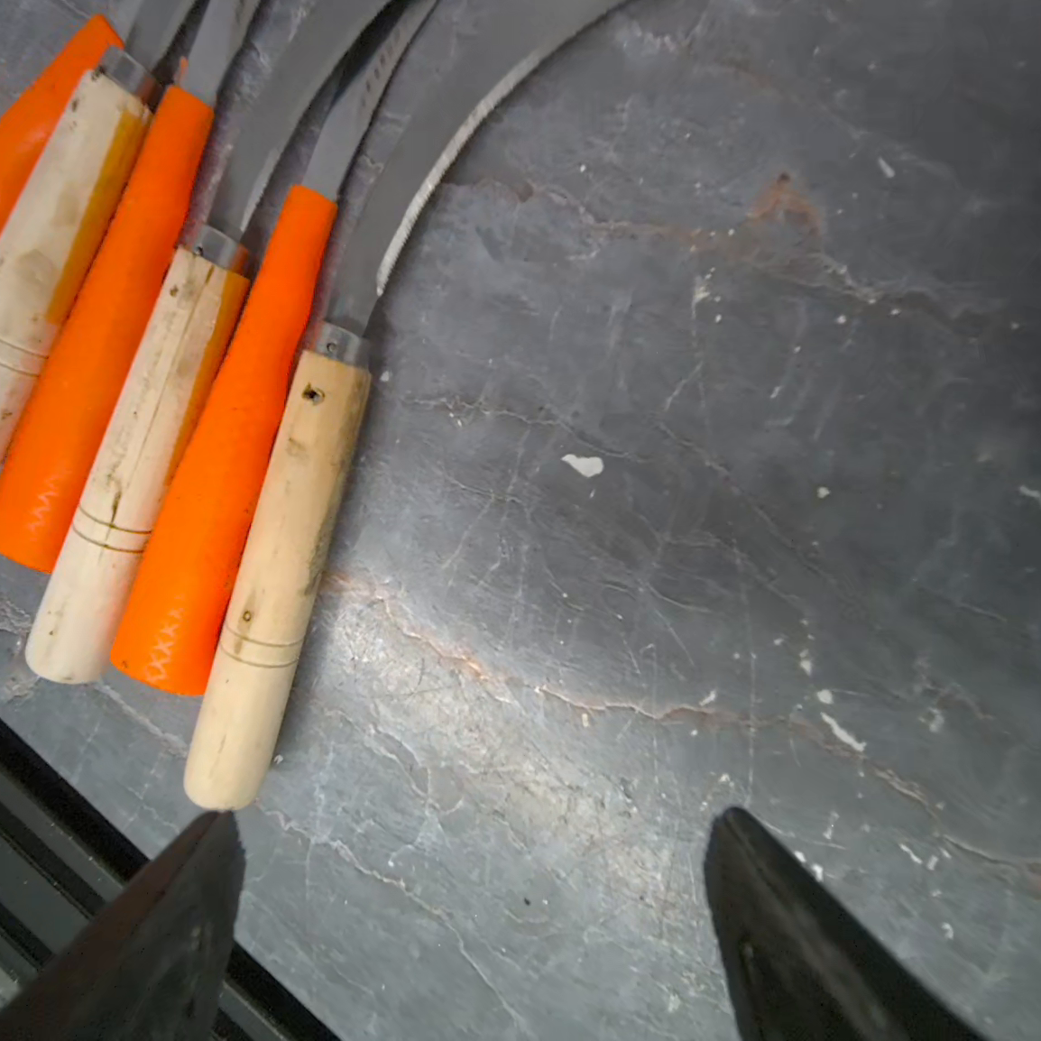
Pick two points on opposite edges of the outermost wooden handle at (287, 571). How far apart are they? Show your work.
True span ≈ 2.2 cm
Endpoints: (242, 559), (320, 580)
Span in pixels = sqrt((320 - 242)^2 + (580 - 559)^2) = 81 px
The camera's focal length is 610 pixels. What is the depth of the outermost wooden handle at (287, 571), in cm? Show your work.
Depth = focal length * true span / span in pixels = 610 * 2.2 / 81 = 16.6 cm
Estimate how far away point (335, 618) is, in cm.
19.1
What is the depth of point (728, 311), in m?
0.165
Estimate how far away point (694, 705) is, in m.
0.172
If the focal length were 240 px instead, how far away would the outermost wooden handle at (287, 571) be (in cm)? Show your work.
Depth = focal length * true span / span in pixels = 240 * 2.2 / 81 = 6.5 cm
